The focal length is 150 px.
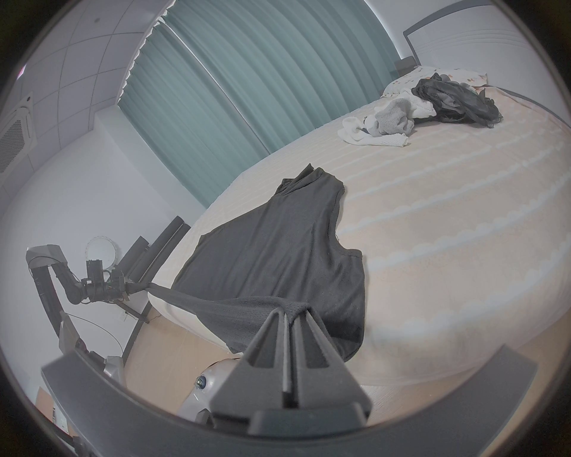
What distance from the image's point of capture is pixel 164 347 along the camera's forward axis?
94.1 cm

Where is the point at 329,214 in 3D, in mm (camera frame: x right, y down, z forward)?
(78, -25, 264)

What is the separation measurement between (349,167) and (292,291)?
32.5 centimetres

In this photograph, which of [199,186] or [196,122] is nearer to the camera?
[196,122]

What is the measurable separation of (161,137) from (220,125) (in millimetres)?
1089

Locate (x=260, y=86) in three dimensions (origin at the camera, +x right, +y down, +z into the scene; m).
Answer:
(-0.246, -1.439, 1.210)

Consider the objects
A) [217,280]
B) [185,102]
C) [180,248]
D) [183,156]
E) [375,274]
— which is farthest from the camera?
[183,156]

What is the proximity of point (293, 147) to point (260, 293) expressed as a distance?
3.420 feet

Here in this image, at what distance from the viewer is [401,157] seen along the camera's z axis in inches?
10.52

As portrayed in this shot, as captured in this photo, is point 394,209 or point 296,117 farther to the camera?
point 296,117

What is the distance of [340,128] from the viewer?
721 mm

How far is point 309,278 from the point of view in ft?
0.63

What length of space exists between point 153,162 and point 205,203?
1.15 meters

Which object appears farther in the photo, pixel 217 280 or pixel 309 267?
pixel 217 280

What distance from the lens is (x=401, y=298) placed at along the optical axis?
122 mm

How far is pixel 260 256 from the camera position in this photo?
11.76 inches

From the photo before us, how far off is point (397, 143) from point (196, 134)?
2273 mm

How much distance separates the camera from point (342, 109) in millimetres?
1241

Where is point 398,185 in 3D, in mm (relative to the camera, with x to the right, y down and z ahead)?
(196, -75, 225)

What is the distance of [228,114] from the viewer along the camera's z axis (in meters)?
1.47

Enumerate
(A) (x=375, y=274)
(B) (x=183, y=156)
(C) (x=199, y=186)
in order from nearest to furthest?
(A) (x=375, y=274) → (B) (x=183, y=156) → (C) (x=199, y=186)

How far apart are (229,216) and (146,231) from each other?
2103 mm

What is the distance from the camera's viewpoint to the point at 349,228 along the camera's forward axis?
22.9cm
